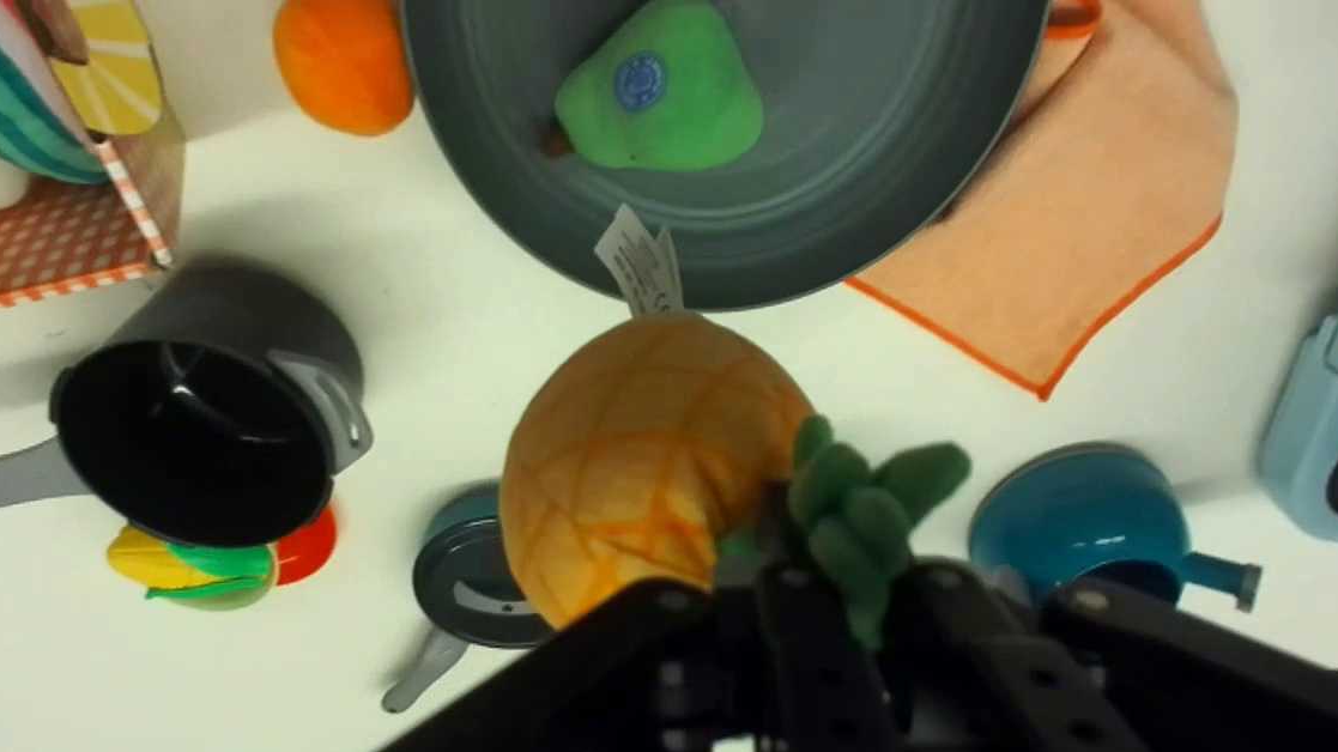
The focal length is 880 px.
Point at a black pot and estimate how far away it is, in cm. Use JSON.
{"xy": [206, 411], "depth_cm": 45.7}
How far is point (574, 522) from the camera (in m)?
0.17
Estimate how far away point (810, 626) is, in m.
0.11
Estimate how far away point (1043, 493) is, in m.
0.52
